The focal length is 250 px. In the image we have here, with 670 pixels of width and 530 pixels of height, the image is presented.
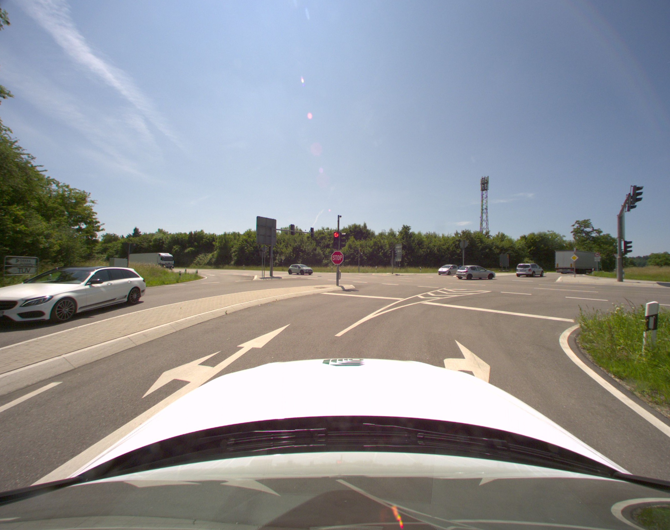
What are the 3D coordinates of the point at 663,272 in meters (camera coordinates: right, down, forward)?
(36.62, 1.05, 28.34)

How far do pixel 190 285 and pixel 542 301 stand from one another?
20899mm

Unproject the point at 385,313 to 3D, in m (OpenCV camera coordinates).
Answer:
(1.42, 1.54, 7.83)

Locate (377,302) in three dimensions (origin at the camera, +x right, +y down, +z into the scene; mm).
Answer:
(1541, 1559, 10187)

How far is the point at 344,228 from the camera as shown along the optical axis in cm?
6993

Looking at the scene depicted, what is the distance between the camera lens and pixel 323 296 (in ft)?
40.1

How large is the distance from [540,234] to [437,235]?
102ft

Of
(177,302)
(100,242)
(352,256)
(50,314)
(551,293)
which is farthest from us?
(352,256)

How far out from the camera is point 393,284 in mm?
19916

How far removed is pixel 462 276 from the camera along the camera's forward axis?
993 inches

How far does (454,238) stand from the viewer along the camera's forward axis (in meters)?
63.0

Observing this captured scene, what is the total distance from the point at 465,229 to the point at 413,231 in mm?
12198

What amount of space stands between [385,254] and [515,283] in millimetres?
39476

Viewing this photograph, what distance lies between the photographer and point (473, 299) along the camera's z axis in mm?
11581

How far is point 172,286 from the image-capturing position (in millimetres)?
17402

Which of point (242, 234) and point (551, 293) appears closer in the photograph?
point (551, 293)

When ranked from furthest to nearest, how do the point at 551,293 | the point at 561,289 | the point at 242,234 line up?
1. the point at 242,234
2. the point at 561,289
3. the point at 551,293

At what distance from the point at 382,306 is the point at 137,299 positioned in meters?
9.52

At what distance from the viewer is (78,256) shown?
18.9 metres

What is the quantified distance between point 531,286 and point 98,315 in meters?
24.3

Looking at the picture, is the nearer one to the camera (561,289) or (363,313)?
(363,313)

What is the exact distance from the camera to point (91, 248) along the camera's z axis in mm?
23104

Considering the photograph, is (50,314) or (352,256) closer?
(50,314)
